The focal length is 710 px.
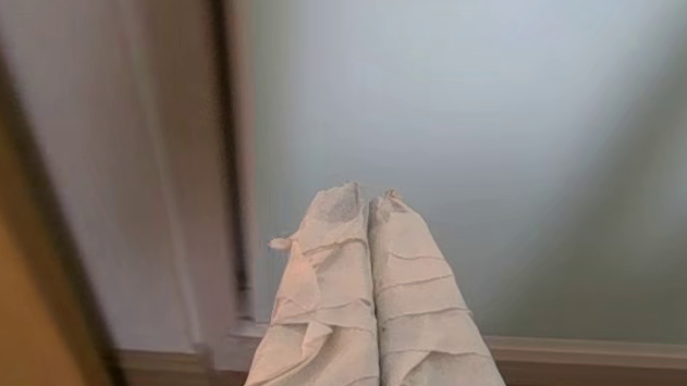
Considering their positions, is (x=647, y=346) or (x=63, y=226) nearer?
(x=63, y=226)

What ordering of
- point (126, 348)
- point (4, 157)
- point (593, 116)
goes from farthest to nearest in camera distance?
point (126, 348) > point (593, 116) > point (4, 157)

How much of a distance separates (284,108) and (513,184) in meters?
0.210

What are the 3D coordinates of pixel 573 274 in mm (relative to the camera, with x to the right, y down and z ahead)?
(228, 82, 717)

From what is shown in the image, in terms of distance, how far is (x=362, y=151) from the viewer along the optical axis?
1.904 feet

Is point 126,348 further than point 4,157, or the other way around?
point 126,348

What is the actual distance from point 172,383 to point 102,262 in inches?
8.63

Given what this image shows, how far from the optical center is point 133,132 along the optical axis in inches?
20.10

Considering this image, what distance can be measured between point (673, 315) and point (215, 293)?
487 mm

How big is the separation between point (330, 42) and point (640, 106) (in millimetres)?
239

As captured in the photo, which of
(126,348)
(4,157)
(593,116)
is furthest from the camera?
(126,348)

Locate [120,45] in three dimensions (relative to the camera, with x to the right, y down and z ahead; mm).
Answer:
(-144, -95, 453)

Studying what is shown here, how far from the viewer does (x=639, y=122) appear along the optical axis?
562 millimetres

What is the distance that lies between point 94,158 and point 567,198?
397mm

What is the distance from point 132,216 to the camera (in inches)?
23.01

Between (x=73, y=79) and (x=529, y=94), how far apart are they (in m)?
0.327

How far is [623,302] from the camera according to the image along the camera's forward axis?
0.754 meters

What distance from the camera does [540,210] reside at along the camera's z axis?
0.640m

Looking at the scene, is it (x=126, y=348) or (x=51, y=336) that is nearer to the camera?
(x=51, y=336)

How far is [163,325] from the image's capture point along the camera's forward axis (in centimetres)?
71.9

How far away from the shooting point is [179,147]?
0.541 m

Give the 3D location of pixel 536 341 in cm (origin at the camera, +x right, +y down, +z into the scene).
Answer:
(22.0, 17.1, 81.5)

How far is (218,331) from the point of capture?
2.468ft
